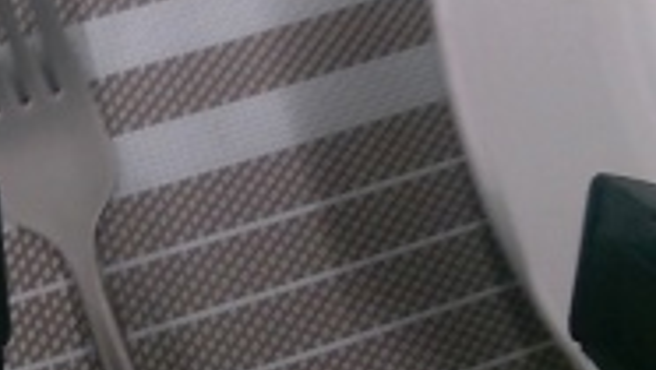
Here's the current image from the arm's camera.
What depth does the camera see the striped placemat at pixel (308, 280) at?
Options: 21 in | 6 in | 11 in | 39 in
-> 6 in
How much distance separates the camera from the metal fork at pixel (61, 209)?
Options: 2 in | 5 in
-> 5 in
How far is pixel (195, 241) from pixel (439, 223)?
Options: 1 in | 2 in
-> 2 in
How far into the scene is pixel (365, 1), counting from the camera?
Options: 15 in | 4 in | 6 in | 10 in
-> 6 in
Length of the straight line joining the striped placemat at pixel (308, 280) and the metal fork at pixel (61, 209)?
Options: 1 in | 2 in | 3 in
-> 2 in
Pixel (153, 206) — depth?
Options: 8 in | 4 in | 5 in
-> 5 in
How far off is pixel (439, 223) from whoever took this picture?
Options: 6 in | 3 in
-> 6 in
